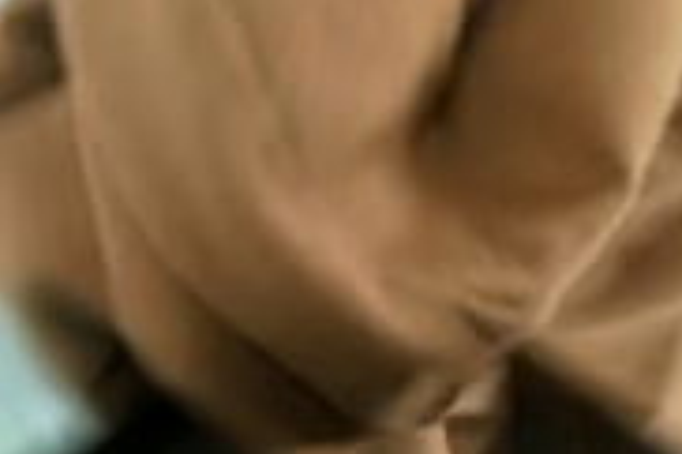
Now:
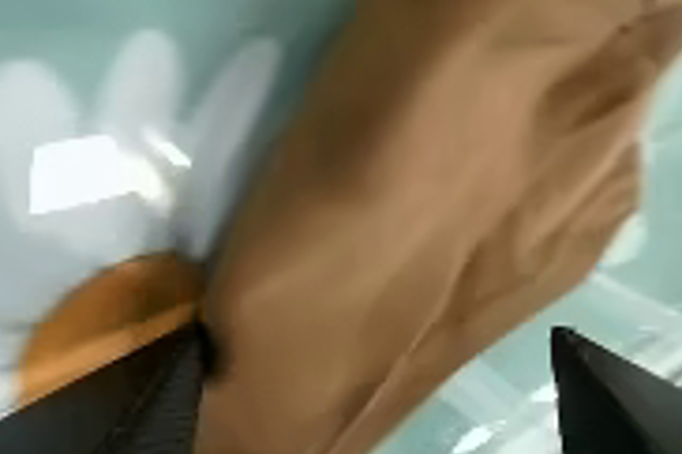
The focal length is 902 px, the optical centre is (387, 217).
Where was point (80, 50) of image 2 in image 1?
out of view
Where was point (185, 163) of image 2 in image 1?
out of view
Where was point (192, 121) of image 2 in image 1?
out of view
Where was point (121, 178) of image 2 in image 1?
out of view
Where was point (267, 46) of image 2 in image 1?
out of view
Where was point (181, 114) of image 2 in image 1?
out of view
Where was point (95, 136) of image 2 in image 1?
out of view
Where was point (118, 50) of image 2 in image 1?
out of view
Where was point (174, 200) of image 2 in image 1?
out of view
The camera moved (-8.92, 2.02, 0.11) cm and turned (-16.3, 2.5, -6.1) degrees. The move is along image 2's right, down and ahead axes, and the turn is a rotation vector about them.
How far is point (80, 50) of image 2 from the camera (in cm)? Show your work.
Match in image 1: out of view, so can't triangulate
Depth by eye ≈ 13.3 cm
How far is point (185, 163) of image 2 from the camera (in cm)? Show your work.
Match in image 1: out of view, so can't triangulate
Depth by eye ≈ 15.9 cm
